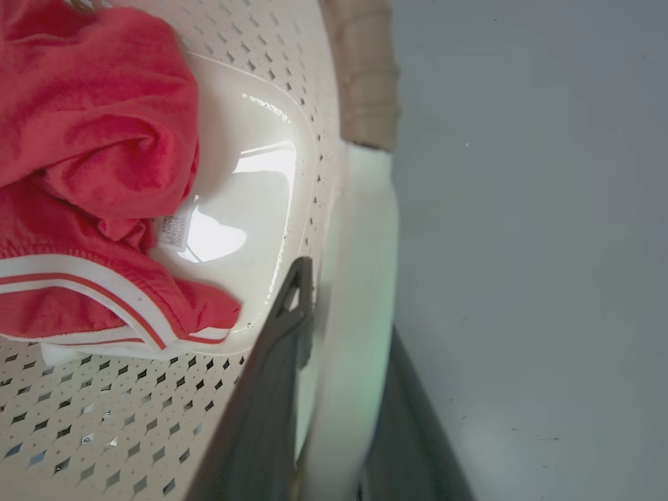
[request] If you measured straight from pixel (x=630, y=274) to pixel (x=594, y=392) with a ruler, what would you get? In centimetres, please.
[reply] 10cm.
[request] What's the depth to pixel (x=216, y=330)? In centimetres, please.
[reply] 22cm.
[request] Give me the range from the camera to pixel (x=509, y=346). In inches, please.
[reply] 11in.
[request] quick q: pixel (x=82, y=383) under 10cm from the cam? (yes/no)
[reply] No.
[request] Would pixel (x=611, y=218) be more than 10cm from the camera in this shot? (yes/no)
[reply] Yes.
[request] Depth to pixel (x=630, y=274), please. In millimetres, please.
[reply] 281mm.
